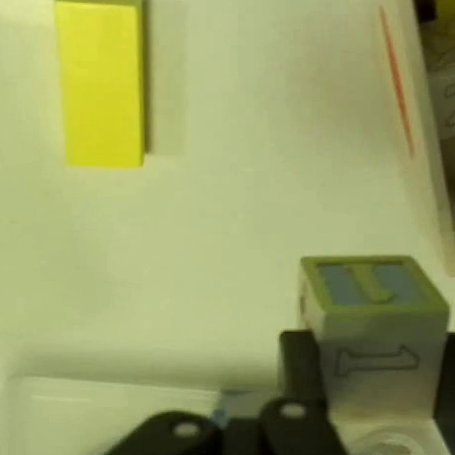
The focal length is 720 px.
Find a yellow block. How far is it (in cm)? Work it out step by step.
Position in the image: (101, 84)
Endpoints: (59, 79), (148, 77)
Apparent size = √((148 - 59)² + (79 - 77)²) = 89 px
True size ≈ 3.1 cm
Depth = focal length · true size / apparent size = 720 · 3.1 / 89 = 25.1 cm
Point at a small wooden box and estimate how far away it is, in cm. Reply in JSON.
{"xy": [427, 177], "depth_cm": 23.5}
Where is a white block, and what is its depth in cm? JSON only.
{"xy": [379, 343], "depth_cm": 15.9}
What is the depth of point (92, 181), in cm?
29.5
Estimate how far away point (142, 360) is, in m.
0.351
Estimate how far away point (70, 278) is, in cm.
32.2
